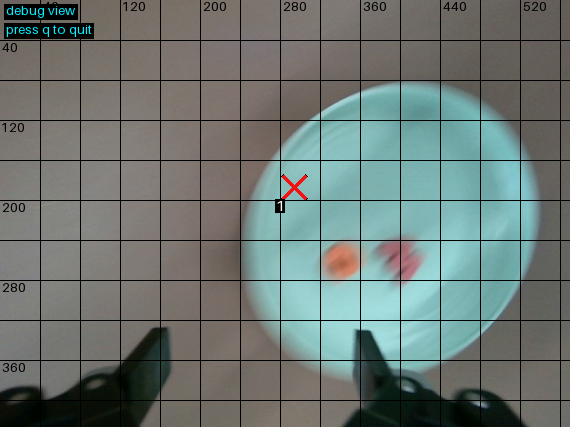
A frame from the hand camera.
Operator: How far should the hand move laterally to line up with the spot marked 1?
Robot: 1.6 cm to the right
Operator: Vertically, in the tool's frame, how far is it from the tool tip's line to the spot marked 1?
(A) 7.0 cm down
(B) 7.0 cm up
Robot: (B) 7.0 cm up
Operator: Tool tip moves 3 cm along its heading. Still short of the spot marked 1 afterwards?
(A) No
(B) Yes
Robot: (B) Yes
